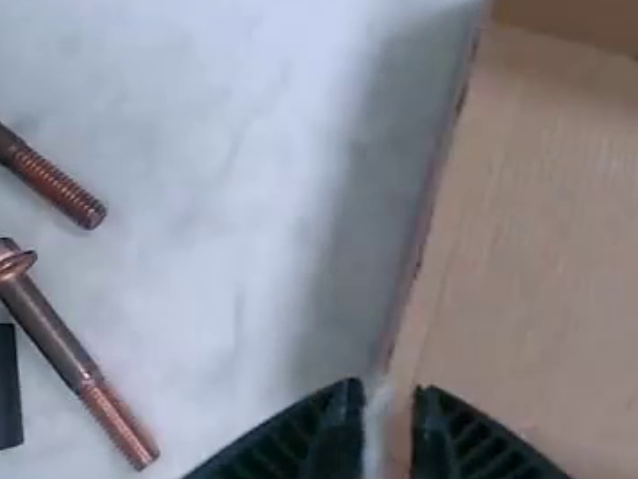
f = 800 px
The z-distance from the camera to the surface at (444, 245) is 25 centimetres.
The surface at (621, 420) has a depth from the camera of 24 centimetres.
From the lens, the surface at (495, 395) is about 24 centimetres away.
